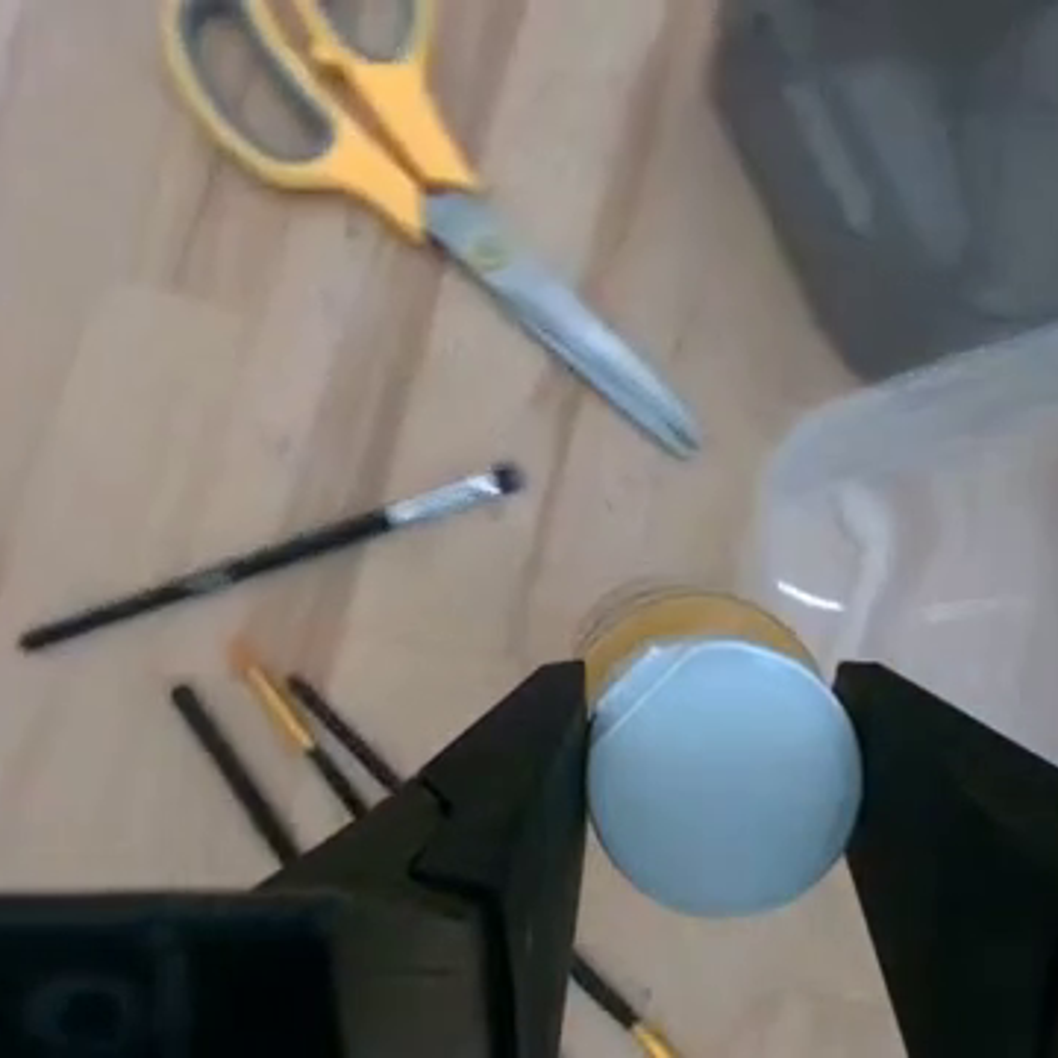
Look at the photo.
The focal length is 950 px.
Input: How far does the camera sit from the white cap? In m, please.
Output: 0.090 metres
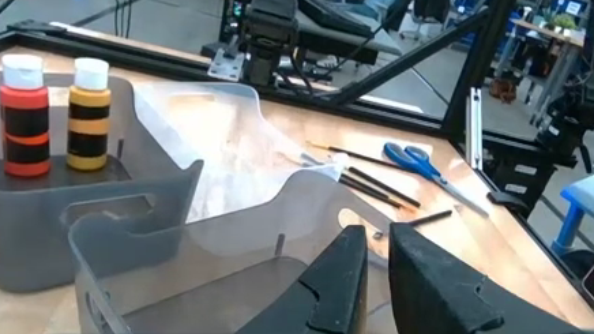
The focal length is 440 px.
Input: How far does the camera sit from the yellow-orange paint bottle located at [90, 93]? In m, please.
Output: 0.395 metres
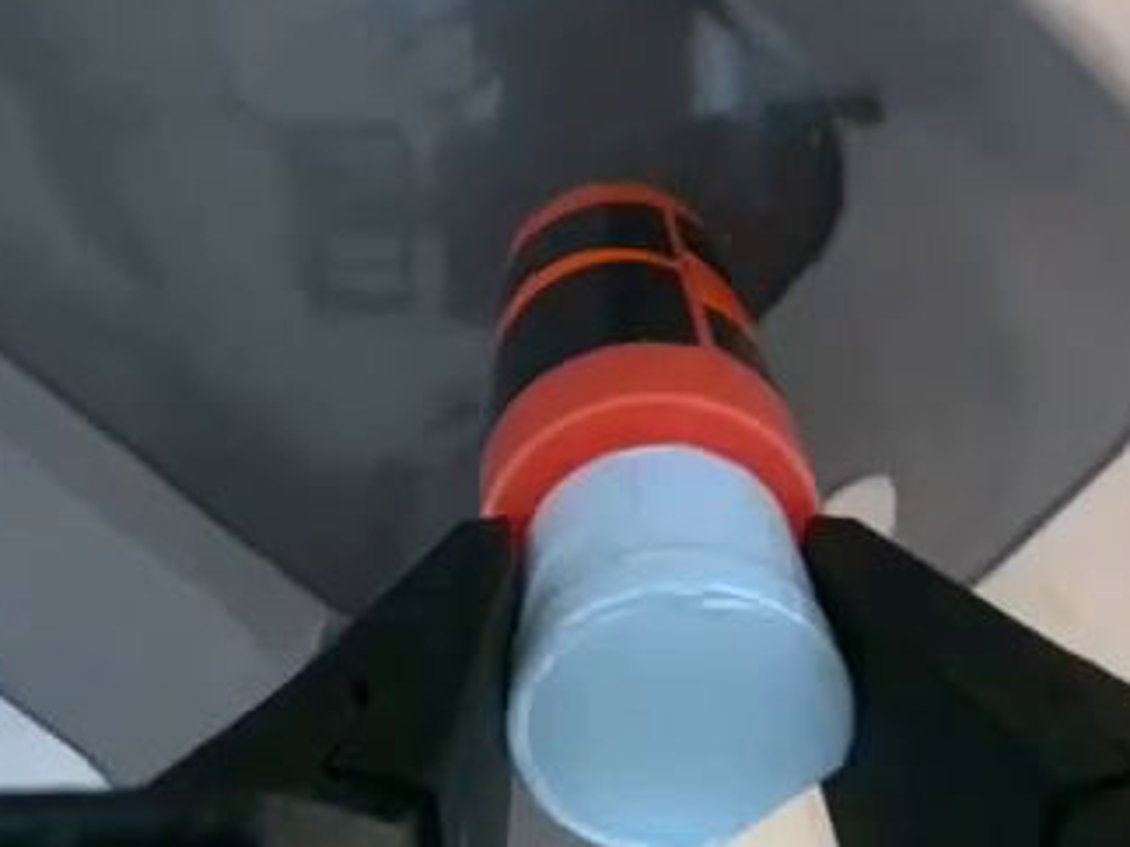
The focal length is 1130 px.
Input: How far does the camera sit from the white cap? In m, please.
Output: 0.082 metres
